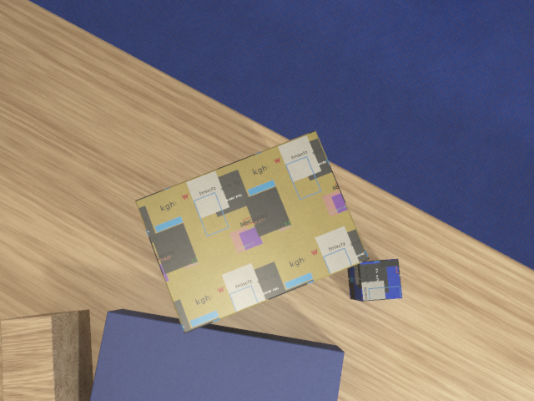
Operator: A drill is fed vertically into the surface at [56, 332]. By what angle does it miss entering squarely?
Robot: 90 deg
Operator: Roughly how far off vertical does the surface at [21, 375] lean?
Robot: 90 deg
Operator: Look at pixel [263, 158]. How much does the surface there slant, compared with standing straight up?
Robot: 90 deg
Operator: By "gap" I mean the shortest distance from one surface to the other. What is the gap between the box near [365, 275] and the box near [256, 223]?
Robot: 0.5 in
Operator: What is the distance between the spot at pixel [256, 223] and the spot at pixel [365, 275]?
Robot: 6.6 in
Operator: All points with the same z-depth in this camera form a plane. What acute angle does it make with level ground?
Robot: 8 deg
